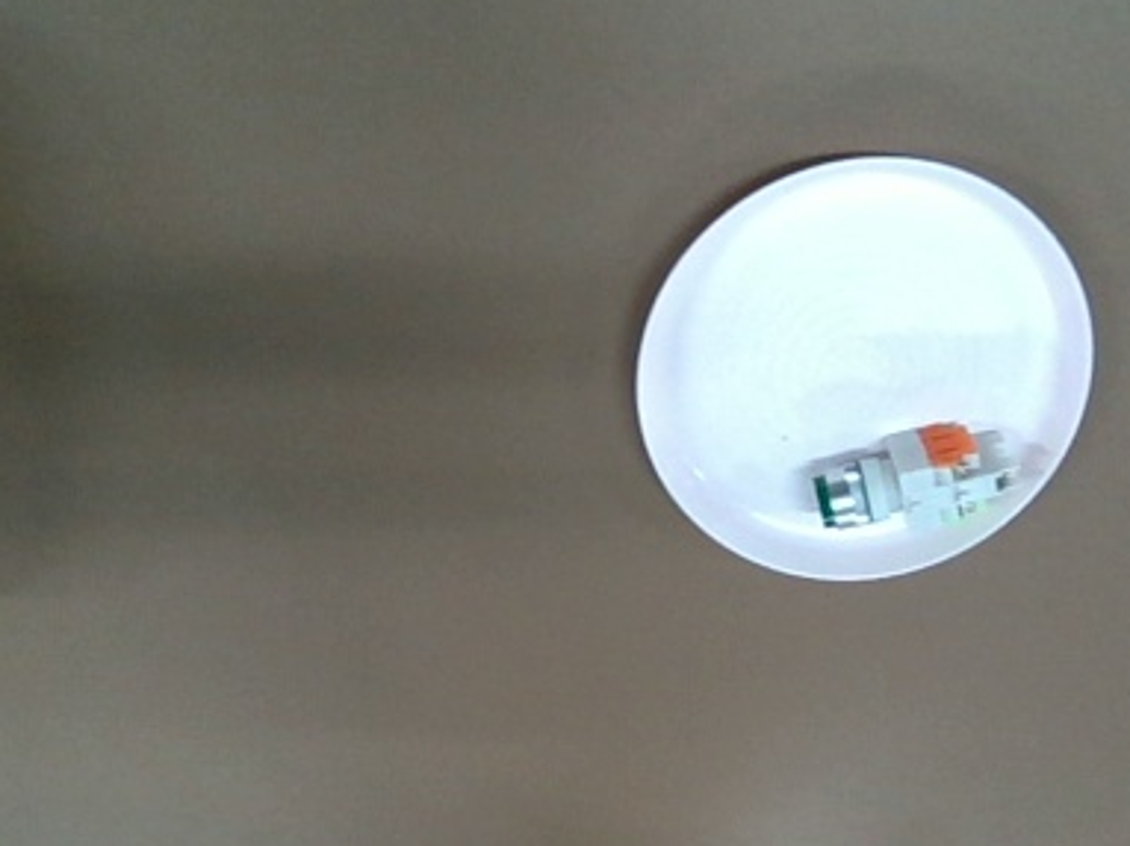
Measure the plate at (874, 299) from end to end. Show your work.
Real size ~ 18.7 cm
Edge pixels: (638, 368), (1090, 368)
Apparent size = 1090 - 638 = 452 px
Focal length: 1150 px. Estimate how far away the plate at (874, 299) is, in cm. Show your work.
Distance = focal length * real size / apparent size = 1150 * 18.7 / 452 = 47.6 cm
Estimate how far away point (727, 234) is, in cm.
44.6
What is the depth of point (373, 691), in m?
0.570
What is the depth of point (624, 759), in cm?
59.3
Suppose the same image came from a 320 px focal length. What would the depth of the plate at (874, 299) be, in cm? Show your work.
Distance = focal length * real size / apparent size = 320 * 18.7 / 452 = 13.2 cm
